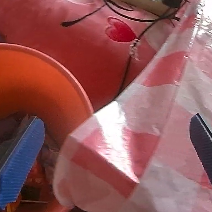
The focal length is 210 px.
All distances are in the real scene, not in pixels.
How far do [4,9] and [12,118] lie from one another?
0.194 m

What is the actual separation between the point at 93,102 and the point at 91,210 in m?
0.188

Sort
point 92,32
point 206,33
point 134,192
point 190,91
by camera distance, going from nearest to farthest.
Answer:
point 134,192 < point 190,91 < point 206,33 < point 92,32

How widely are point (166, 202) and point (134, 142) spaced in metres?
0.051

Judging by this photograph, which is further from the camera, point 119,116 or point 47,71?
point 47,71

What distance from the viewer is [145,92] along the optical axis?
194 mm

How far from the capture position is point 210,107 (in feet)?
0.588

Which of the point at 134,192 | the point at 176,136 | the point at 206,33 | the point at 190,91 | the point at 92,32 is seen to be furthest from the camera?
the point at 92,32

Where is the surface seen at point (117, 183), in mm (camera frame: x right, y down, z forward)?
(7, 51, 133)

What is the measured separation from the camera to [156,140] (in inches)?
5.83

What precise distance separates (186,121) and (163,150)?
0.120 feet

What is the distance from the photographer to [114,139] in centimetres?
15.2

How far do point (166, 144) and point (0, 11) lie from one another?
1.169ft

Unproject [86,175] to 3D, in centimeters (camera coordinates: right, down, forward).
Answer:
(-1.4, 4.9, 14.1)

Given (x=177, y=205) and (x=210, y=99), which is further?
(x=210, y=99)

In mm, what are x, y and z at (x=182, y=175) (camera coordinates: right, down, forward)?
(53, 53, 141)

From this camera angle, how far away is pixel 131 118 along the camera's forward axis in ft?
0.566

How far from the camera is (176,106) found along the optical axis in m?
0.168

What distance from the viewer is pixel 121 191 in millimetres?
132

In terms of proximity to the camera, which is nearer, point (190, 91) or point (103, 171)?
point (103, 171)

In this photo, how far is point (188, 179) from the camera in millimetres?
142

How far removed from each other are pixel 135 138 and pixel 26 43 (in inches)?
10.21

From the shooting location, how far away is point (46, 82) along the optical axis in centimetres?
25.8
